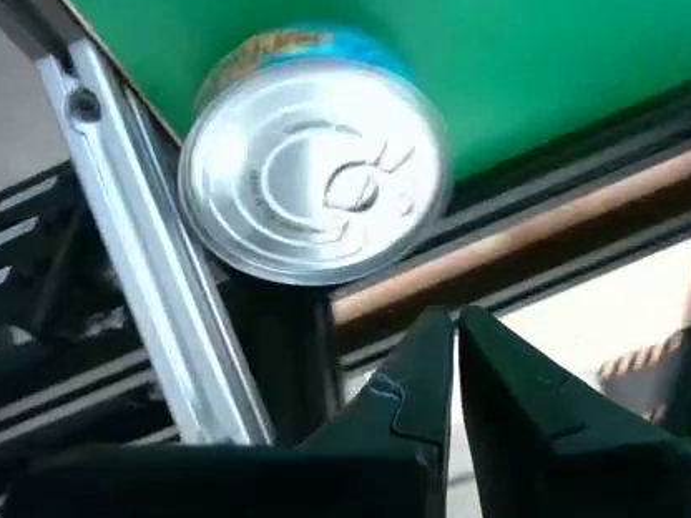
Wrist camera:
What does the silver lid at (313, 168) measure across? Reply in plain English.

To fit around the silver lid at (313, 168), the fingers should spread 88 mm.

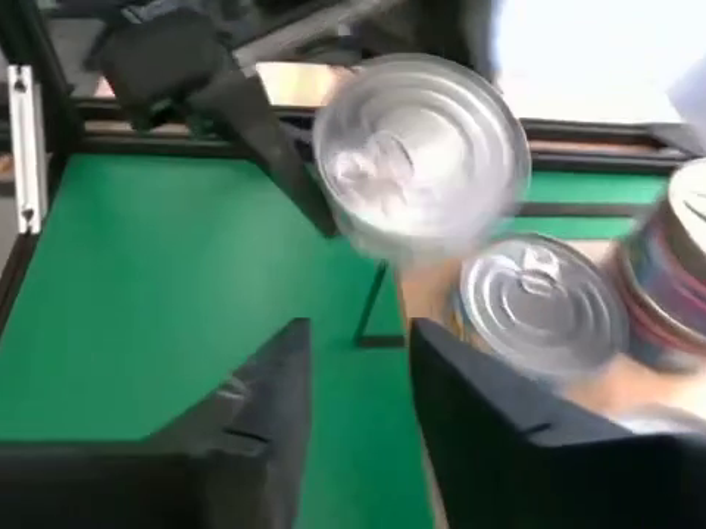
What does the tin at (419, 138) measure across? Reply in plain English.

To fit around the tin at (419, 138), the fingers should spread 88 mm.

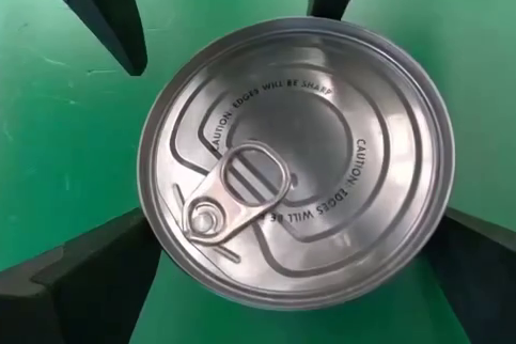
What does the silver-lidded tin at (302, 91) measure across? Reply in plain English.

To fit around the silver-lidded tin at (302, 91), the fingers should spread 74 mm.

